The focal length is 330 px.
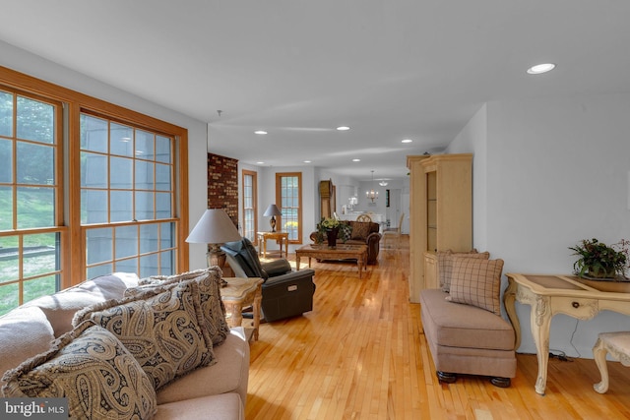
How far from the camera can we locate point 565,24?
1.78 metres

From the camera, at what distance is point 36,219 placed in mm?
2264

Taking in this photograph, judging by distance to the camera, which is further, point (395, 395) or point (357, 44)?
point (395, 395)

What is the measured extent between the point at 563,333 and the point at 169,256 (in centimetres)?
386

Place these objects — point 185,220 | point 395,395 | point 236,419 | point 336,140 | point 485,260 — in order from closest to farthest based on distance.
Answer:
point 236,419 < point 395,395 < point 485,260 < point 185,220 < point 336,140

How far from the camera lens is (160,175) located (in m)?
3.44

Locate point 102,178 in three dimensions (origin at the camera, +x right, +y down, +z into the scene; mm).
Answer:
(-1769, -263, 2785)

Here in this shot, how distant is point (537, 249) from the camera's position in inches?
121

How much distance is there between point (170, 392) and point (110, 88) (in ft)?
7.81

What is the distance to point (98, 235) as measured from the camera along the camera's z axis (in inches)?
107

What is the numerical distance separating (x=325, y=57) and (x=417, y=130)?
2588mm

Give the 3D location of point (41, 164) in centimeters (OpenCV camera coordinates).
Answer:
(-187, -31, 229)

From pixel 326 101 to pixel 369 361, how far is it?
2.39 m

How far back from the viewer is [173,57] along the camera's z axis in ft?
7.17

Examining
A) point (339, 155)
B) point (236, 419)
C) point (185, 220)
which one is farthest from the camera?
point (339, 155)

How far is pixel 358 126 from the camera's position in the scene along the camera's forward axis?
4.18m

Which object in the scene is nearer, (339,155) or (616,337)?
(616,337)

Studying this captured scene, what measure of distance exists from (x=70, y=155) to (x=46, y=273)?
2.77 ft

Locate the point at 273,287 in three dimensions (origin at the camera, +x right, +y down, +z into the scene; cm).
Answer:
(-48, 89, 382)

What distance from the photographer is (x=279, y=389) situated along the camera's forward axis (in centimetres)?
250

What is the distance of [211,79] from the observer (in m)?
2.58

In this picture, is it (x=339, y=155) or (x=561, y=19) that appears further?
(x=339, y=155)

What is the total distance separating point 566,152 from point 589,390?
1.96 m
